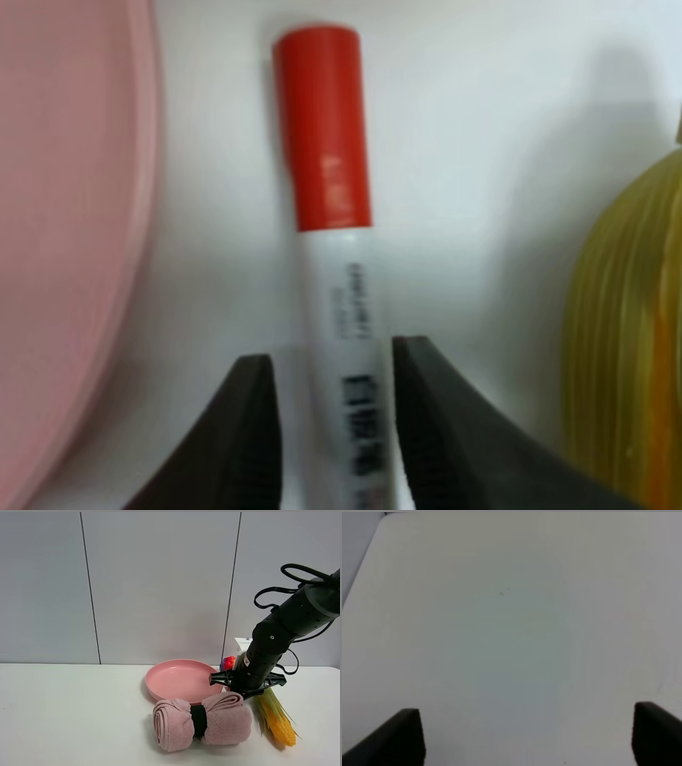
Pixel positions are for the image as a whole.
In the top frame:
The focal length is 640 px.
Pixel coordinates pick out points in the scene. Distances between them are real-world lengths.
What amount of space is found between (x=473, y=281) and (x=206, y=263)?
5.5cm

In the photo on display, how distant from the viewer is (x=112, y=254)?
13.5 cm

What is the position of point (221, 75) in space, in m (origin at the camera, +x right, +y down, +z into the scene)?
(-0.025, -0.038, 0.135)

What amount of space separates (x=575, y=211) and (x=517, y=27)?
39mm

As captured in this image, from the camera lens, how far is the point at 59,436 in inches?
5.29

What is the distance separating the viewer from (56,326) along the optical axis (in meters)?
0.136

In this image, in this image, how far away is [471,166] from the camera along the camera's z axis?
0.131 m

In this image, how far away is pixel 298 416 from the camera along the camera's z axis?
0.133m

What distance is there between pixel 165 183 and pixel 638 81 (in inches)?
3.85

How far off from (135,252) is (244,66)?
0.045 meters

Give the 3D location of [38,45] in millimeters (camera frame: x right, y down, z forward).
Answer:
(-64, -46, 139)

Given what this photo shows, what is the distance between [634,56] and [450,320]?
2.53 inches

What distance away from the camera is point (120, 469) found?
13.5 centimetres

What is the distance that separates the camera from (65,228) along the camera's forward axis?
13.6 centimetres

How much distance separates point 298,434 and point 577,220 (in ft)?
0.234

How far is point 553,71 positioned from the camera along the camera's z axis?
130 mm

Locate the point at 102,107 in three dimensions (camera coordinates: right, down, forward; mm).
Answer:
(-50, -32, 137)

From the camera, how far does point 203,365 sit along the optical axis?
0.134 metres
